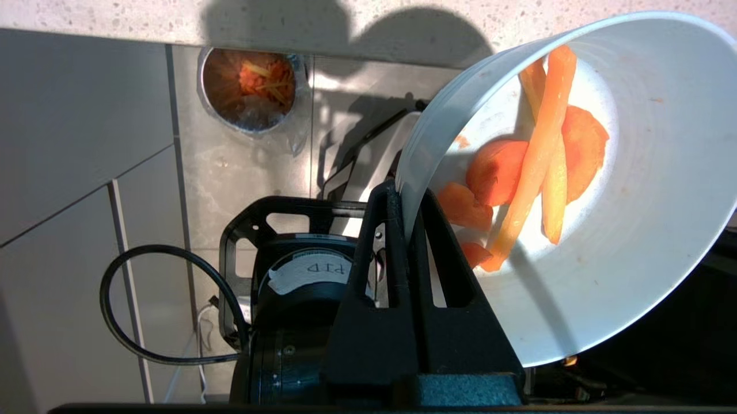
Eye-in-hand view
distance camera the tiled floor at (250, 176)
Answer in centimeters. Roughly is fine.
111 cm.
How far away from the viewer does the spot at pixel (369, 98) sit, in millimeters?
1081 mm, roughly.
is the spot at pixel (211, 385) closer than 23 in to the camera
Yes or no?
No
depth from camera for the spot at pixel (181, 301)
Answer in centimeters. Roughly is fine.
About 108 cm from the camera.
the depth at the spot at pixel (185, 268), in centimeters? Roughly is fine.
I'd estimate 111 cm.
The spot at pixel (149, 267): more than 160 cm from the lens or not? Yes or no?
No
